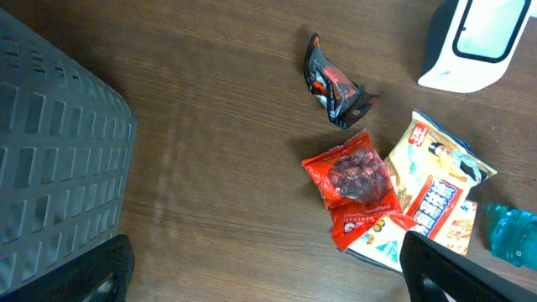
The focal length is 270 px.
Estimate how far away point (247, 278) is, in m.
0.396
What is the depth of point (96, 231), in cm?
30.0
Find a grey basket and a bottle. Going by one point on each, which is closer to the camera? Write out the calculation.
Grey basket: pixel (68, 120), depth ≈ 21.6 cm
Bottle: pixel (513, 234), depth ≈ 37.5 cm
Compare the depths: 21.6 < 37.5
Closer to the camera: grey basket
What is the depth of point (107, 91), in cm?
29.8
